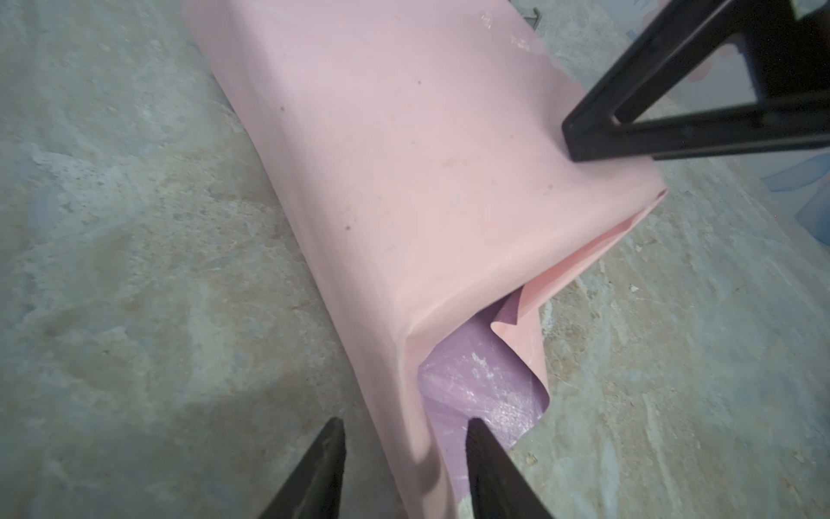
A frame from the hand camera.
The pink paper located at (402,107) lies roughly 10 cm from the fingertips.
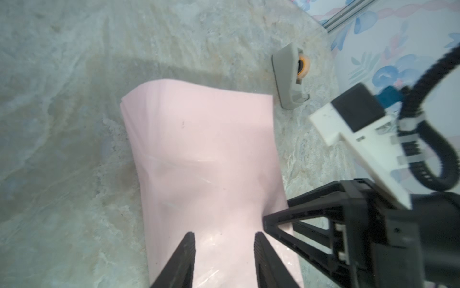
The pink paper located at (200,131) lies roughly 9 cm from the fingertips.
